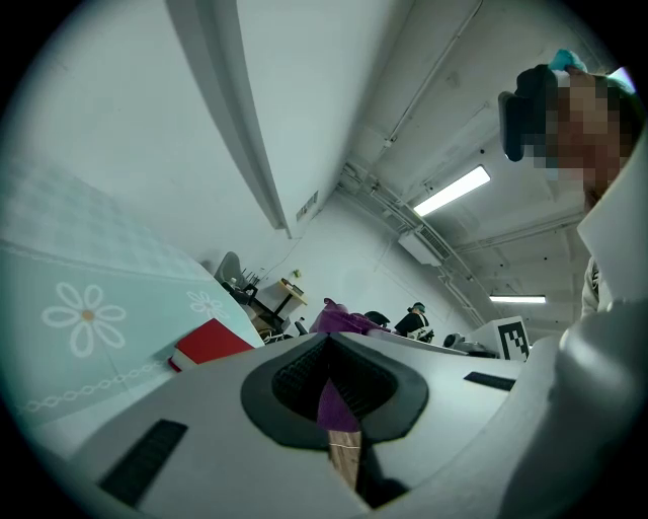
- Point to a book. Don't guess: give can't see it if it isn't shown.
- (213, 343)
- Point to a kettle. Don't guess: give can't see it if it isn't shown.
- can't see it
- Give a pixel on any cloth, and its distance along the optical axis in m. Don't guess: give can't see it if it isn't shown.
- (344, 318), 0.14 metres
